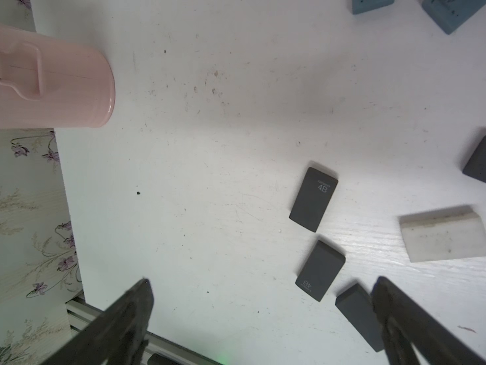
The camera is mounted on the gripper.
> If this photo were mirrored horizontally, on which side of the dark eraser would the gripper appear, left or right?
right
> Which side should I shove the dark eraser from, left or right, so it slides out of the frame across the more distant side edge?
right
